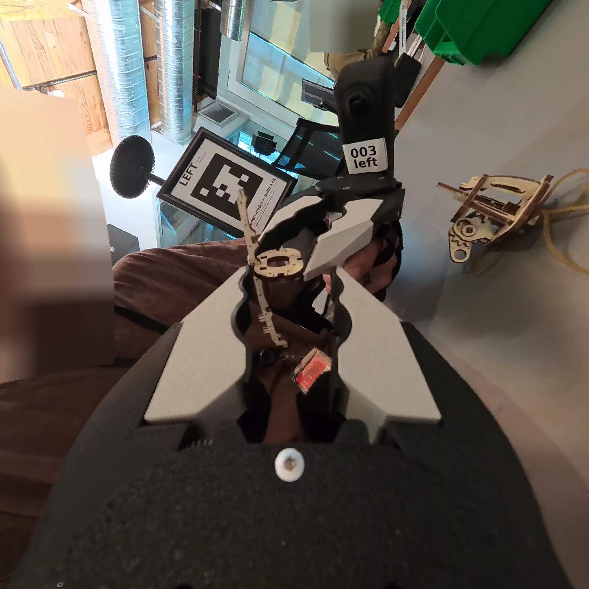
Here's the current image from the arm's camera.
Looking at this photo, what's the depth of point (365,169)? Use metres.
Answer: 0.239 m.
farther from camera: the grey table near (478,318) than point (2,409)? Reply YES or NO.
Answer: NO.
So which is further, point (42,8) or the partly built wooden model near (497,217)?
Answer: Point (42,8).
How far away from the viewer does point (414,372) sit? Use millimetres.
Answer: 73 mm.
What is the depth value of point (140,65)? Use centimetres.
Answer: 245.1 cm.
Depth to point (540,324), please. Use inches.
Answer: 5.3 in.
